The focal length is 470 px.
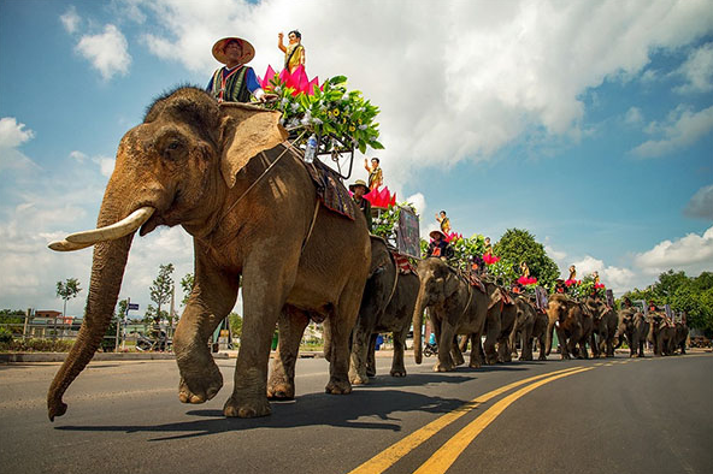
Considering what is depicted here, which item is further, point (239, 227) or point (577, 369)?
point (577, 369)

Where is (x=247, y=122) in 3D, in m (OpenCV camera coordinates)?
(-0.96, -1.01, 4.12)

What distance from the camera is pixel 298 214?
4.36m

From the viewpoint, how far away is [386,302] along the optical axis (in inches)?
308

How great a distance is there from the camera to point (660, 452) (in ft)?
10.8

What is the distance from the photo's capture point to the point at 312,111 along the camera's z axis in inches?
194

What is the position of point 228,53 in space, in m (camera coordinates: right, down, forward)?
(-1.45, -2.08, 5.28)

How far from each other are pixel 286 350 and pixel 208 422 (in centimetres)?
182

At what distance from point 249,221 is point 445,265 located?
288 inches

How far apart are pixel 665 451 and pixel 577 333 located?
757 inches

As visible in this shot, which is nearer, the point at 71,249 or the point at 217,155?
the point at 71,249

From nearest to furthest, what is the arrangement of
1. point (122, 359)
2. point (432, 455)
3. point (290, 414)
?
1. point (432, 455)
2. point (290, 414)
3. point (122, 359)

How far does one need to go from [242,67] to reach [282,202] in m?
1.98

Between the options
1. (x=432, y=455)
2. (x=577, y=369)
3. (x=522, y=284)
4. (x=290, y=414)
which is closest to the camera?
(x=432, y=455)

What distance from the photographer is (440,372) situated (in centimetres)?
1011

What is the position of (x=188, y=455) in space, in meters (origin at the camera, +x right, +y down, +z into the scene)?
(-0.95, 1.23, 2.63)

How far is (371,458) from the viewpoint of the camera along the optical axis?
9.00ft

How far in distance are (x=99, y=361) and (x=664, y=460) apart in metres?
15.0

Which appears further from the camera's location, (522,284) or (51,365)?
(522,284)

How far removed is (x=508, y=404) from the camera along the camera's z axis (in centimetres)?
517

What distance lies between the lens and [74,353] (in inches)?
123

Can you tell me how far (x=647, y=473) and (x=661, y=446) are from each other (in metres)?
0.83

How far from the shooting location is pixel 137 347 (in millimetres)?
23935
